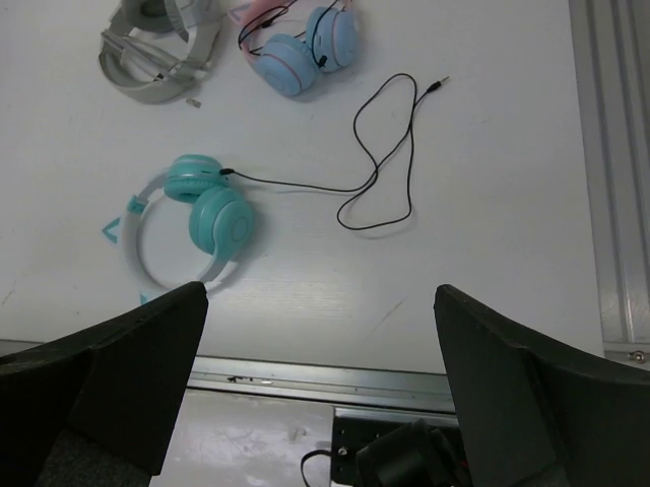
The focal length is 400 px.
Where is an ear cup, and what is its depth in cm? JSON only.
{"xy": [285, 63], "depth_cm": 52.8}
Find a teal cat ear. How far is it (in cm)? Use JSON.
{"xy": [114, 223], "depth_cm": 61.2}
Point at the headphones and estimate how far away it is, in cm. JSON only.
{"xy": [195, 19], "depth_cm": 58.8}
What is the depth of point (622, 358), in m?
0.421
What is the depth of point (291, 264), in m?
0.530
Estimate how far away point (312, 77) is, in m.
0.551
